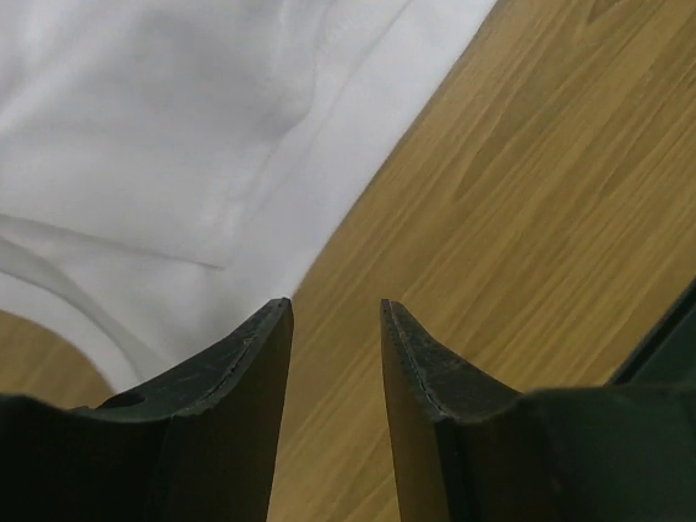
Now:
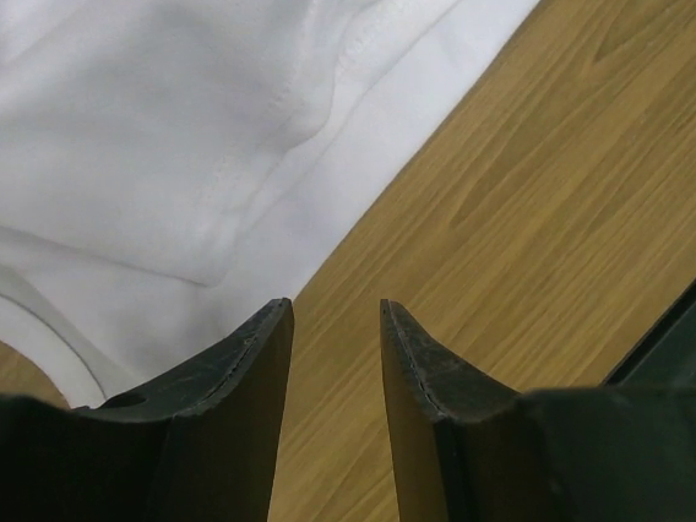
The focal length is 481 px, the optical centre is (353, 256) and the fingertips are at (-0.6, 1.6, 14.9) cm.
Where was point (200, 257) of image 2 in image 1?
[211, 241]
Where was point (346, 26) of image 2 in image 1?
[323, 13]
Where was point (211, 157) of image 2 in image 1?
[211, 149]
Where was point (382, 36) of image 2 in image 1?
[360, 19]
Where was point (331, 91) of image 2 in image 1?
[313, 76]
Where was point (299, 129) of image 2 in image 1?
[287, 115]
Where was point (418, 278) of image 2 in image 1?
[427, 252]
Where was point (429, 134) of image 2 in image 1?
[419, 110]
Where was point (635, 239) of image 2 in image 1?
[654, 200]
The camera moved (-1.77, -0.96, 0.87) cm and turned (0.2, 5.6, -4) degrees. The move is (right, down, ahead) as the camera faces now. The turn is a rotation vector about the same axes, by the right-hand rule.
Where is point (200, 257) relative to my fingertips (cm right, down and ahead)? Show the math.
Match in image 1: (211, 241)
Lens distortion: small
Without the rotation = (211, 241) rotated by (-0.2, -5.6, 4) degrees = (160, 230)
Parallax in x = 160 − 200 = -40 px
Pixels from centre = 160 − 353 = -193 px
Depth = (focal length × move right − pixels from centre × move ahead) ÷ parallax = (481 × (-1.77) − (-193) × 0.87) ÷ (-40) = (-851.37 − (-167.91)) ÷ (-40) = -683.46 ÷ (-40) = 17.1 cm
Right of the camera = (x − centre x) × depth ÷ focal length = (200 − 353) × 17.1 ÷ 481 = -5.4 cm
Down from the camera = (y − centre y) × depth ÷ focal length = (257 − 256) × 17.1 ÷ 481 = 0.0 cm
Offset = (right, down, depth) − fingertips = (-5.4, 0.0, 17.1) − (-0.6, 1.6, 14.9) = (-4.8, -1.6, 2.2) cm
Between the fingers? no
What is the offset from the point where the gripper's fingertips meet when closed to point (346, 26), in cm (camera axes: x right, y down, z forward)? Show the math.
Match in image 1: (323, 13)
Lens distortion: small
Without the rotation = (323, 13) rotated by (-0.2, -5.6, 4) degrees = (293, 10)
Parallax in x = 293 − 346 = -53 px
Pixels from centre = 293 − 353 = -60 px
Depth = (focal length × move right − pixels from centre × move ahead) ÷ parallax = (481 × (-1.77) − (-60) × 0.87) ÷ (-53) = (-851.37 − (-52.2)) ÷ (-53) = -799.17 ÷ (-53) = 15.1 cm
Right of the camera = (x − centre x) × depth ÷ focal length = (346 − 353) × 15.1 ÷ 481 = -0.2 cm
Down from the camera = (y − centre y) × depth ÷ focal length = (26 − 256) × 15.1 ÷ 481 = -7.2 cm
Offset = (right, down, depth) − fingertips = (-0.2, -7.2, 15.1) − (-0.6, 1.6, 14.9) = (0.4, -8.8, 0.2) cm
Between the fingers? no
